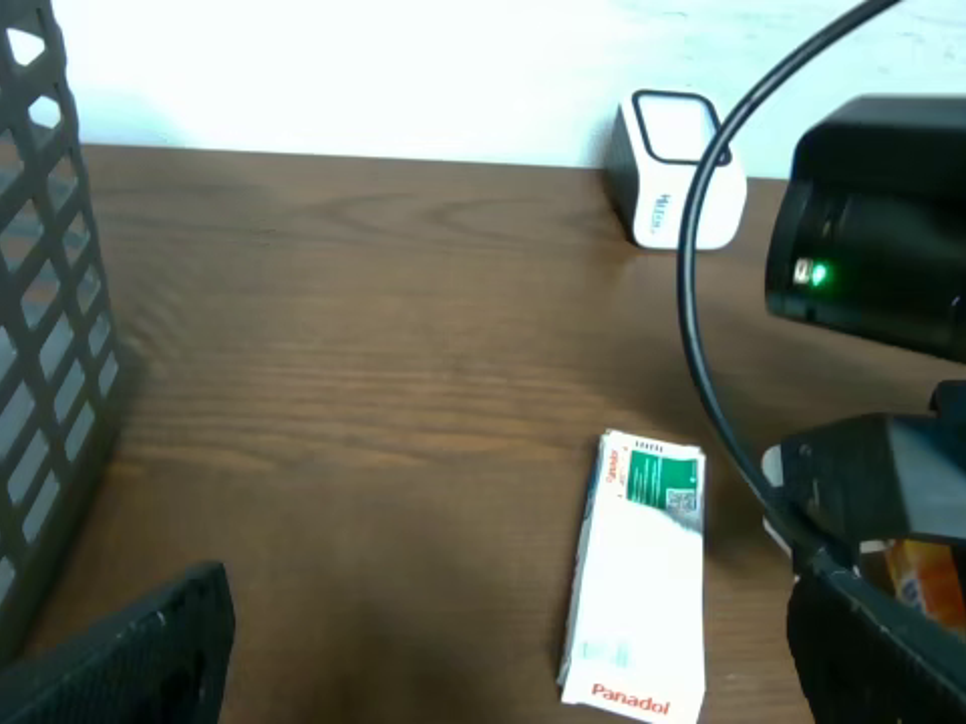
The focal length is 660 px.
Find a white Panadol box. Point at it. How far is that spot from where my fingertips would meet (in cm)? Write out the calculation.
Where the fingertips would meet: at (505, 595), depth ≈ 9.5 cm
White Panadol box: at (634, 640), depth ≈ 25.5 cm
Ahead = object depth − fingertip depth = 25.5 − 9.5 = 16.0 cm
Right of the fingertips ≈ 4.9 cm
Down from the fingertips ≈ 7.5 cm
Distance = √(ahead² + right² + down²) = √(16.0² + 4.9² + 7.5²) = 18.3 cm
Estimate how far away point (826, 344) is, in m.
0.45
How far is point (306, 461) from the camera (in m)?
0.33
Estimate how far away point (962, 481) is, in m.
0.21
